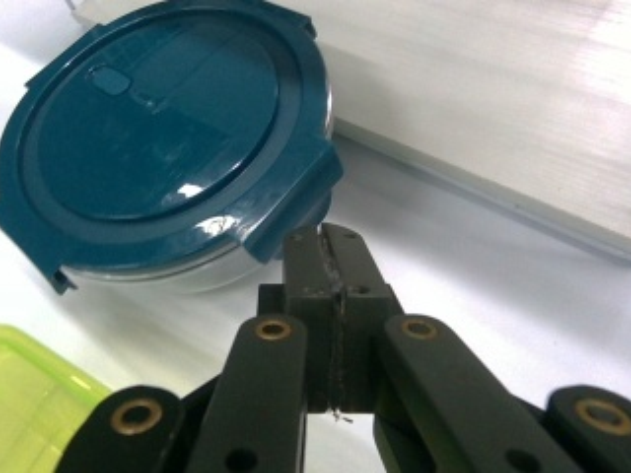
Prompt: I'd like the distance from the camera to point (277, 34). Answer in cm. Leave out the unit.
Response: 18.7

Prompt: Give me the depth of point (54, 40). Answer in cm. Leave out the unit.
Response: 32.1

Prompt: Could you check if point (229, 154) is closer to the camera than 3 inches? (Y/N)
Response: N

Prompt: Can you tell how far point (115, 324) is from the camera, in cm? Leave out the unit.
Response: 20.9

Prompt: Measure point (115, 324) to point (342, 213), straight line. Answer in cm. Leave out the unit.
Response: 12.8

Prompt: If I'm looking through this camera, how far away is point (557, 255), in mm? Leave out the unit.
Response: 196

